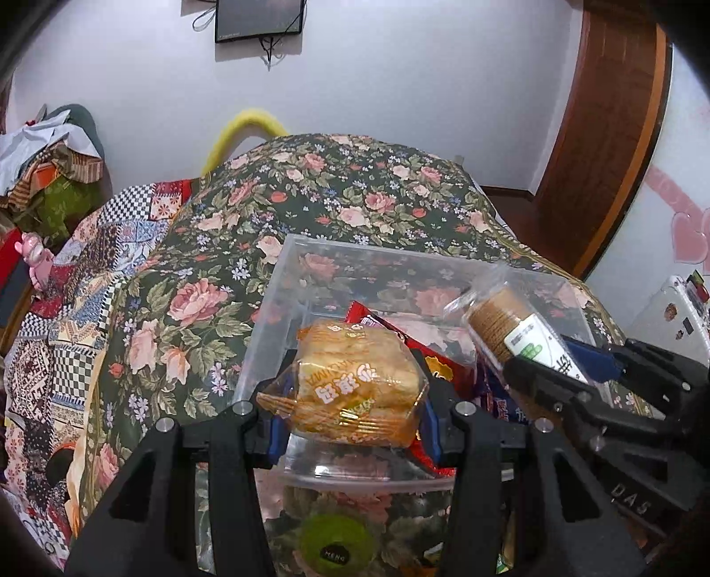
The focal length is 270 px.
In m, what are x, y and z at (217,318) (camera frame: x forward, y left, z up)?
(0.222, 0.125, -0.028)

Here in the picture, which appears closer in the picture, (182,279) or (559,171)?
(182,279)

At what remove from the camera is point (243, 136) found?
3.787 ft

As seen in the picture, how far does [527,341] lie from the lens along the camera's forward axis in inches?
4.58

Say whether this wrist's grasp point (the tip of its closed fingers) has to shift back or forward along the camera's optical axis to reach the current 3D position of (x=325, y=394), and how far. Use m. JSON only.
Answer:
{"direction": "back", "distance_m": 0.047}

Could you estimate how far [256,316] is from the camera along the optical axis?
9.15 inches

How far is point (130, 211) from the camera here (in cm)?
60.9

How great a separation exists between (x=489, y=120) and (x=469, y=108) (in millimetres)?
197

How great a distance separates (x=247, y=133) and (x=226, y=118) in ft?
0.466

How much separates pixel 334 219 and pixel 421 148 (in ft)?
4.416

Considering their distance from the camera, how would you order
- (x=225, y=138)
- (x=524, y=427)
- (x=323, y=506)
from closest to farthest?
1. (x=524, y=427)
2. (x=323, y=506)
3. (x=225, y=138)

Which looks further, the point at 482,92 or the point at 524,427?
the point at 482,92

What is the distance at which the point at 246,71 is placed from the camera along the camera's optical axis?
90.4 centimetres

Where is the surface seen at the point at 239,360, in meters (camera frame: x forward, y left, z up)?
(0.196, 0.092, -0.058)

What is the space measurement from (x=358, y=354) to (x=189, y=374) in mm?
167

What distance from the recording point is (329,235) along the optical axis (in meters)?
0.412

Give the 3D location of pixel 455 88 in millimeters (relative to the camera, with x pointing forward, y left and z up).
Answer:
(1201, -575, 1150)

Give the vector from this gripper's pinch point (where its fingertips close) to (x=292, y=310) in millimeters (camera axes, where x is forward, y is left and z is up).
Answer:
(62, 45, 18)

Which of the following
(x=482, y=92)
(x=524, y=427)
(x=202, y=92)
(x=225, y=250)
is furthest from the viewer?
(x=482, y=92)

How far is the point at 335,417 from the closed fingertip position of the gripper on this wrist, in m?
0.049

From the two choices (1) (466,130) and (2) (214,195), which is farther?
(1) (466,130)

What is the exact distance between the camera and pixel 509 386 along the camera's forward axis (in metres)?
0.118

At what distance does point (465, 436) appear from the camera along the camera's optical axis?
2.57 inches

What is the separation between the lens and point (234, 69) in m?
0.874

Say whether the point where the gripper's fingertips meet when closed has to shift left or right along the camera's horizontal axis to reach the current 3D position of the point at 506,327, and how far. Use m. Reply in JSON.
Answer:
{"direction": "right", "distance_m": 0.079}

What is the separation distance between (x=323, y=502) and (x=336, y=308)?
6.30 inches

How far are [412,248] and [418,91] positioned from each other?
1293 millimetres
